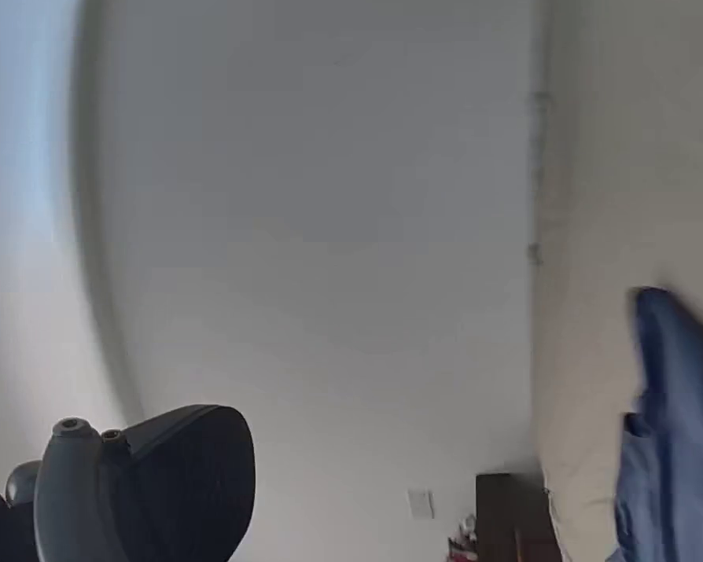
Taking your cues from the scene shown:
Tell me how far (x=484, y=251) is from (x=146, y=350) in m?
1.528

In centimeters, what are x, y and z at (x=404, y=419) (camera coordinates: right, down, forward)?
(18.1, 54.4, 172.6)

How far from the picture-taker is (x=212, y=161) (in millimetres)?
1585

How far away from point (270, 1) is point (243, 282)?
0.999 m

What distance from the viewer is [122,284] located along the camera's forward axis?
1.877 metres

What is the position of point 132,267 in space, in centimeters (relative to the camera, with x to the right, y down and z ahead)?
(-94.5, -1.8, 183.0)

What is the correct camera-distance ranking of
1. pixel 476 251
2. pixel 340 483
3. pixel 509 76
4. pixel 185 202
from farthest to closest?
pixel 340 483
pixel 185 202
pixel 476 251
pixel 509 76

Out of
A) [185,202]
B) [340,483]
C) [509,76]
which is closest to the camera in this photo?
[509,76]

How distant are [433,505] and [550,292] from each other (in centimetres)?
137.3

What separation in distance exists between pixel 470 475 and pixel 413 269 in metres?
0.936

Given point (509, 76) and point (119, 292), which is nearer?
point (509, 76)

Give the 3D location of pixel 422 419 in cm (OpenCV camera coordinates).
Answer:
(24.9, 54.3, 170.8)

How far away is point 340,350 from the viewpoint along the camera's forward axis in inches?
66.38

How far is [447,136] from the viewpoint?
4.406 ft

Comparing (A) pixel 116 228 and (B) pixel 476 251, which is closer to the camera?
(B) pixel 476 251

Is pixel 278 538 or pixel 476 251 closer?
pixel 476 251

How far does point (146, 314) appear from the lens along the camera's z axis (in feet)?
6.181

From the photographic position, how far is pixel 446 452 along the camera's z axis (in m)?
1.740

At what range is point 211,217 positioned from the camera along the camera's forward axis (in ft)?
5.427

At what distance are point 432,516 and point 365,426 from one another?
1.879 ft

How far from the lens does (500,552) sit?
1344 mm

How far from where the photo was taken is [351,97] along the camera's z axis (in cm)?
138.4

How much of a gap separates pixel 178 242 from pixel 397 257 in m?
0.871
